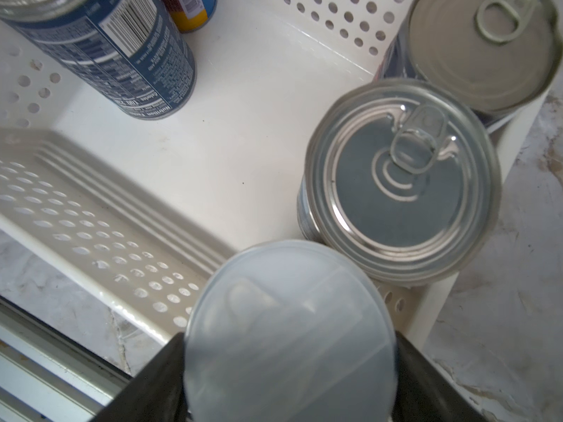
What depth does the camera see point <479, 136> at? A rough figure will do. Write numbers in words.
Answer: One hundred two millimetres.
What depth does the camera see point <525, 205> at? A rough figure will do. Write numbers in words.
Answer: Two hundred seven millimetres.
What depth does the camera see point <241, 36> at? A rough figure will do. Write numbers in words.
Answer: Two hundred twenty-eight millimetres.
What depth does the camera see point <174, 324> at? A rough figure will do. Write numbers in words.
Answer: One hundred thirty-nine millimetres.
